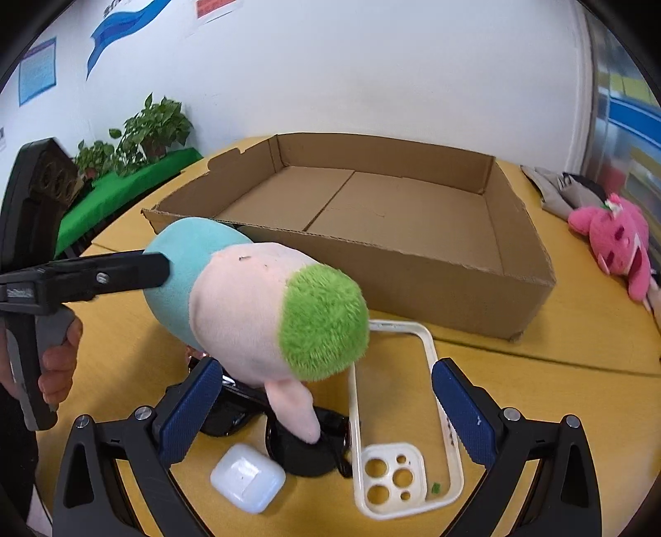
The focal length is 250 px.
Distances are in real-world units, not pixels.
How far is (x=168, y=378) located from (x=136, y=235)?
1.131 ft

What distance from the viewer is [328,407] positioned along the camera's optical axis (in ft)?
0.556

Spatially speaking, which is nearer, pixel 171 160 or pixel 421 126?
pixel 421 126

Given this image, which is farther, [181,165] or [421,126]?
[181,165]

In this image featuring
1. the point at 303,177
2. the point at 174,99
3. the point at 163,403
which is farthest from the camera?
the point at 174,99

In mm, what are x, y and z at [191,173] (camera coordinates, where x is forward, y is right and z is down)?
(616, -399, -327)

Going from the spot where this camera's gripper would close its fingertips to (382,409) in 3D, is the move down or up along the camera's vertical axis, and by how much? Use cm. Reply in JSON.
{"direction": "down", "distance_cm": 5.3}

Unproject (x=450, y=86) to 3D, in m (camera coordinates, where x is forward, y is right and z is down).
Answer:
(0.553, 0.389, -0.631)

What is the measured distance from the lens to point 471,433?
0.066m

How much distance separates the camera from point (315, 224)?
1.080ft

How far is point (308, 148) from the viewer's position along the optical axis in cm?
47.3

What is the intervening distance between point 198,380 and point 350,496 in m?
0.123

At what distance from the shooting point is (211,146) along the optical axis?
1005 millimetres

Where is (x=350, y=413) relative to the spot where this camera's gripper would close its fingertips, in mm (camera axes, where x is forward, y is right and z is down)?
(25, 14, 50)

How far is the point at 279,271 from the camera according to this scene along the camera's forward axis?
0.427ft

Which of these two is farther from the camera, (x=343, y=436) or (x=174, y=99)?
(x=174, y=99)

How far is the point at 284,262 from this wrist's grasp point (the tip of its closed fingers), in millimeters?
54

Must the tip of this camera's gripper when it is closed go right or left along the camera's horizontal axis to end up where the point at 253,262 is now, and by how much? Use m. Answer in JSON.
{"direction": "left", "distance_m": 0.042}

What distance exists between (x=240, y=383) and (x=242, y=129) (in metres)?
1.093

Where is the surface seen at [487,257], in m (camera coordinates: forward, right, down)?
(0.267, 0.197, -0.034)

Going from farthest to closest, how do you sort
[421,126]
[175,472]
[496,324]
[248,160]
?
1. [421,126]
2. [248,160]
3. [496,324]
4. [175,472]

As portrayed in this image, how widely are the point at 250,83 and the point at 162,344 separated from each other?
1.017 meters

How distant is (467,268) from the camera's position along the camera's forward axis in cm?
15.6

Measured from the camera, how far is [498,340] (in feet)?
0.640

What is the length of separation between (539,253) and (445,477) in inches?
7.71

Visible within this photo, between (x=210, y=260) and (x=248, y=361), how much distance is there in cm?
6.4

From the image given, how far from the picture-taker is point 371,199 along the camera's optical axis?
37.6 centimetres
